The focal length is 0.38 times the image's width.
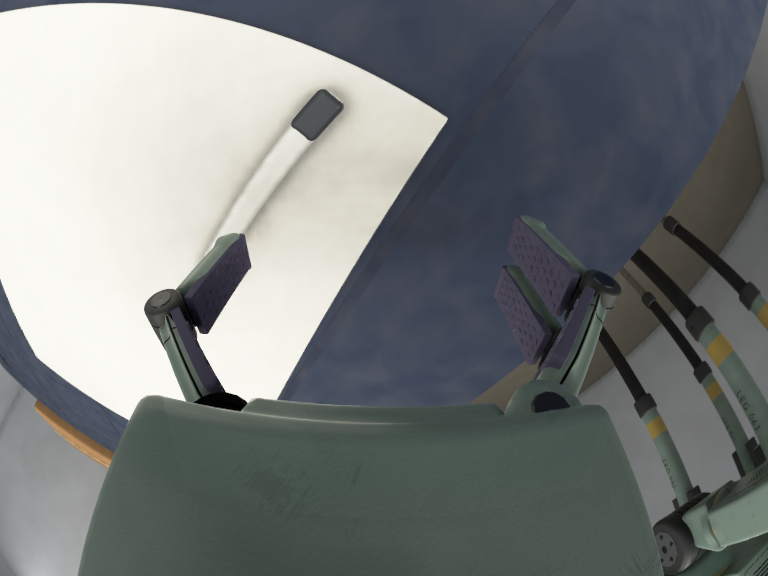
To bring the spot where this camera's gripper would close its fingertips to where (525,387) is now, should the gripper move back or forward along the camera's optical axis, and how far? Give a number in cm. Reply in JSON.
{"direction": "back", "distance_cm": 8.4}

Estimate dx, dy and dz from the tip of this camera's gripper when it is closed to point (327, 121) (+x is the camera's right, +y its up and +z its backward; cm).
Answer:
(-2.2, 5.9, 1.3)

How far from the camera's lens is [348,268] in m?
0.178

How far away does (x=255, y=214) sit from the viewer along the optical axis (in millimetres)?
147

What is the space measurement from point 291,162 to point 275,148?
0.011 m

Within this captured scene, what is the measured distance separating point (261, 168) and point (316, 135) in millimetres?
33

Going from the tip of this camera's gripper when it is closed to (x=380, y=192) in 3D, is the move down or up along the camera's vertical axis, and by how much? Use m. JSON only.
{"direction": "up", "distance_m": 0.034}

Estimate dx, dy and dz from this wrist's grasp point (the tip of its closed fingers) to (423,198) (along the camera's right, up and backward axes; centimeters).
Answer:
(2.5, 3.3, -2.5)

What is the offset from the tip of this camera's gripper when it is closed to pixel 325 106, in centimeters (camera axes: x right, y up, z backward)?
(-2.3, 6.5, 1.7)

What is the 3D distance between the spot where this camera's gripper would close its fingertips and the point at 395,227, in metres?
0.041

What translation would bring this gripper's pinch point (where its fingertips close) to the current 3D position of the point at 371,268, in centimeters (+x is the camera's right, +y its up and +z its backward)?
(-0.4, -0.4, -5.2)

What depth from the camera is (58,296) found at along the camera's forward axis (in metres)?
0.188

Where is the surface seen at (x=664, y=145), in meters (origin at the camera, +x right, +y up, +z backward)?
(0.196, 0.099, -0.120)

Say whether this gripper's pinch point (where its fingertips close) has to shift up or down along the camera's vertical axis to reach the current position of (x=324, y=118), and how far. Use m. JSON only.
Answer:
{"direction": "up", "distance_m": 0.060}

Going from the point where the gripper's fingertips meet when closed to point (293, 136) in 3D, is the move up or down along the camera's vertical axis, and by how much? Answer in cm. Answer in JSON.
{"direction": "up", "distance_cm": 5.5}

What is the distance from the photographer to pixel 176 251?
16.6 centimetres

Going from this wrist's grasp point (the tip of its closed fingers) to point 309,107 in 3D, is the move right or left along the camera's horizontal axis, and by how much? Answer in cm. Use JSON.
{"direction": "left", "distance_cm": 3.0}

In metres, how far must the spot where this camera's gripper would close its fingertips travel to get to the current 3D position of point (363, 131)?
0.061

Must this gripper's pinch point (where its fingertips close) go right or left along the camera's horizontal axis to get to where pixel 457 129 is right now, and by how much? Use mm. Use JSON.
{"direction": "right", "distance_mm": 41}

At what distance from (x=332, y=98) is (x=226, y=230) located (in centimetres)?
9.3
